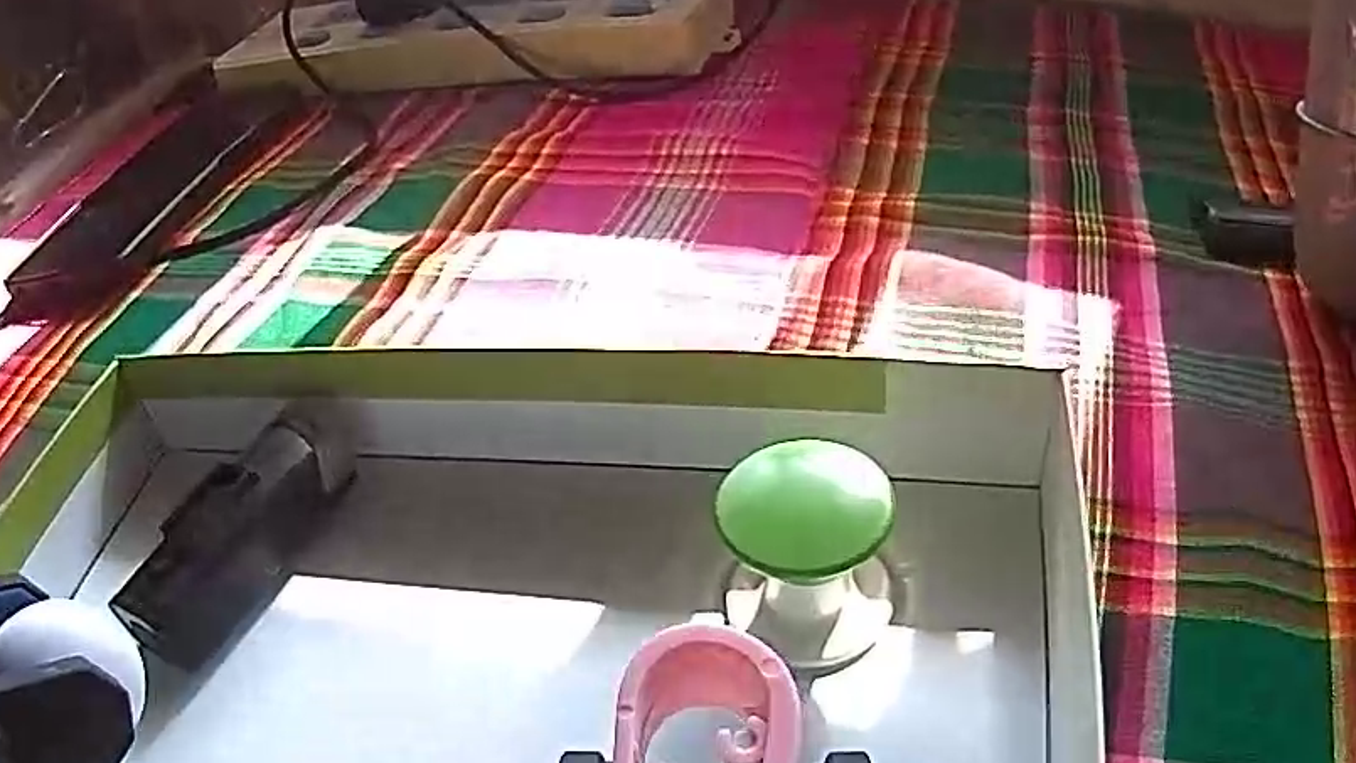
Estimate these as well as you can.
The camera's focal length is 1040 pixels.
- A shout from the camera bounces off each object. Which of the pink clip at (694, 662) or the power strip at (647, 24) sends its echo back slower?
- The power strip.
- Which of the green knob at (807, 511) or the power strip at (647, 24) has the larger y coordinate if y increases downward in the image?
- The green knob.
